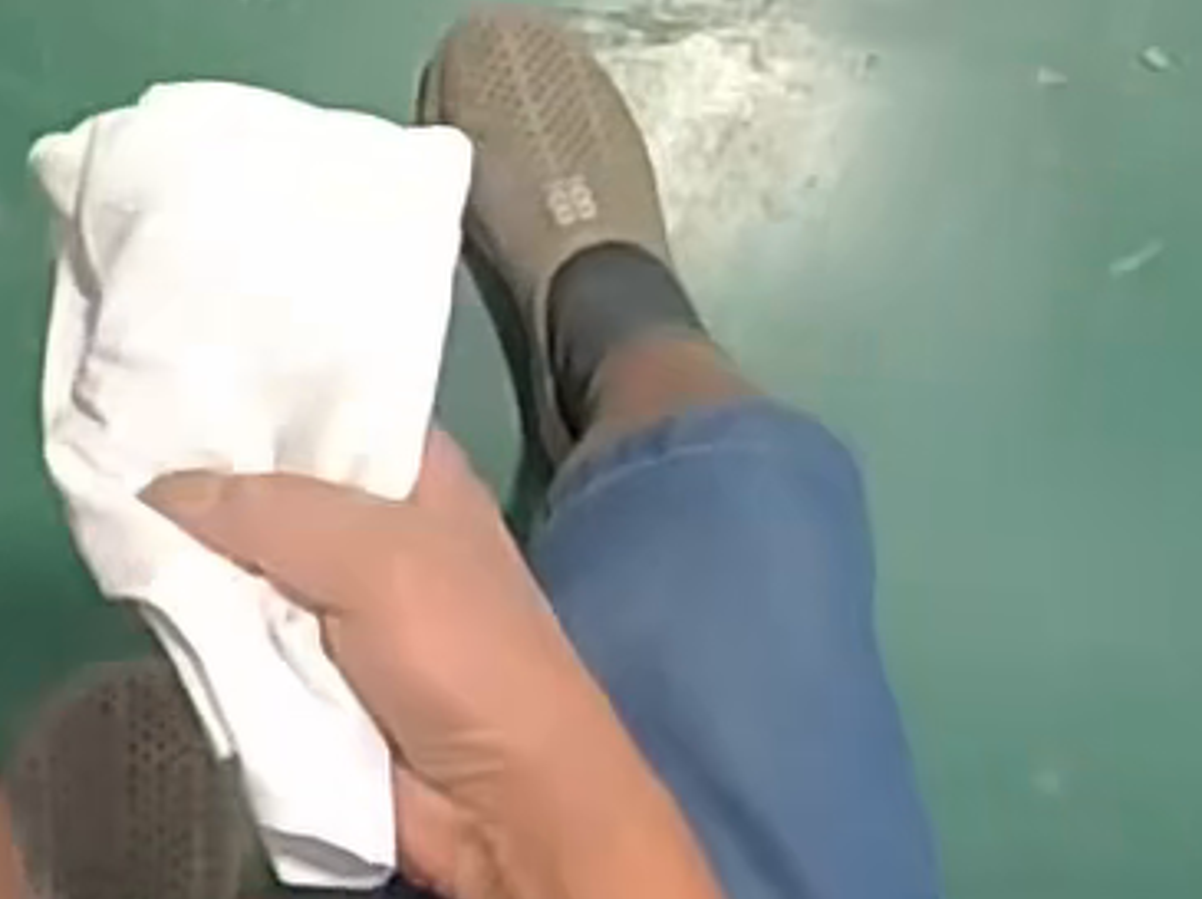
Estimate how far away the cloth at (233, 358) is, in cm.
45.7
